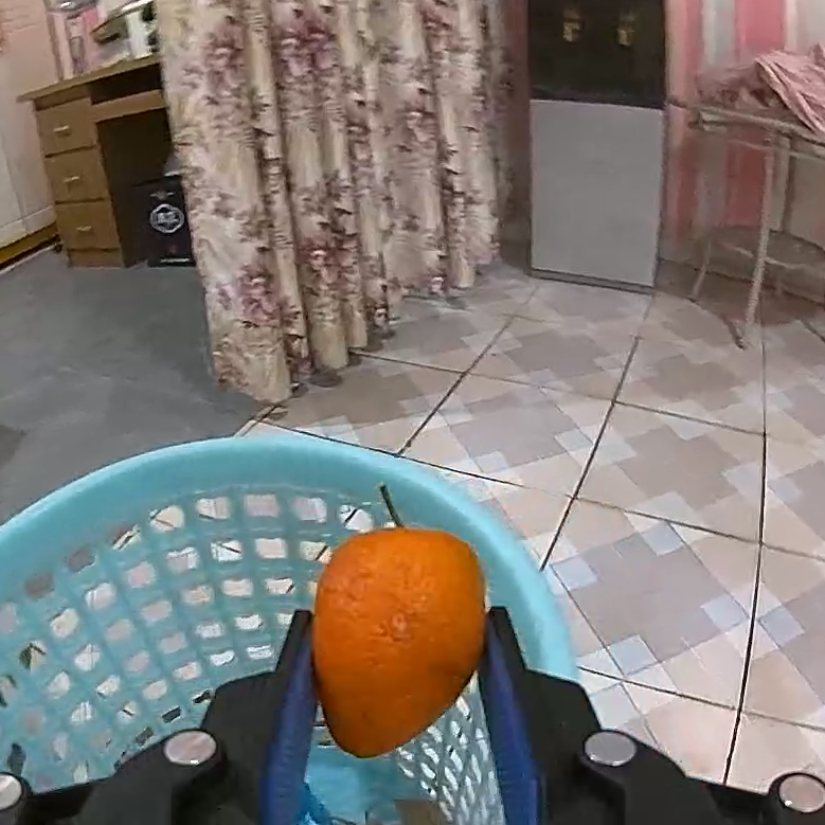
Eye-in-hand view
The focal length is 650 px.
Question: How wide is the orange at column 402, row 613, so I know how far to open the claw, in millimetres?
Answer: 29 millimetres

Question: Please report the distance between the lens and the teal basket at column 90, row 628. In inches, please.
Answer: 11.1 inches

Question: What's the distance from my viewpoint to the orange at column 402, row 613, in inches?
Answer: 4.1 inches

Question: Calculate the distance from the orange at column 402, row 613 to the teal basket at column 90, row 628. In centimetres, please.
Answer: 23.7 centimetres

